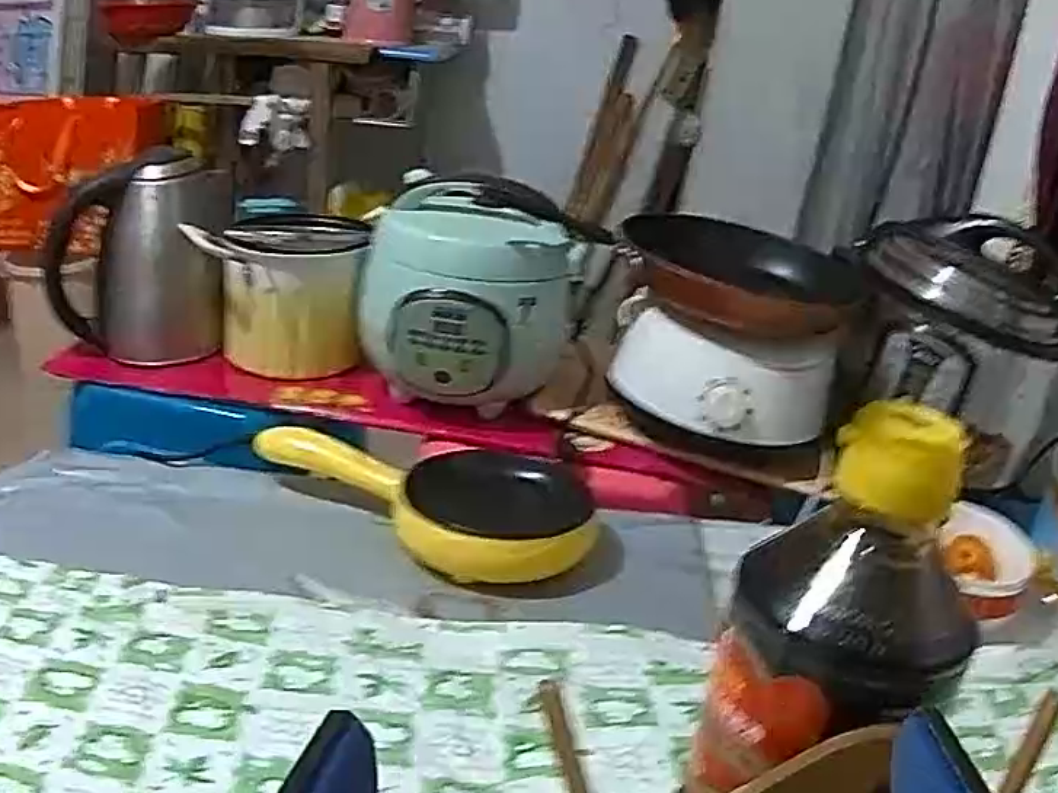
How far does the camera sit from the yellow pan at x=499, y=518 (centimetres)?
roughly 62.2 centimetres
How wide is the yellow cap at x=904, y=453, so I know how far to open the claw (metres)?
roughly 0.036 metres
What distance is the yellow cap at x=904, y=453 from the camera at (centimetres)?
roughly 22.6 centimetres
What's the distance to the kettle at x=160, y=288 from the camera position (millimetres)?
roughly 814 millimetres
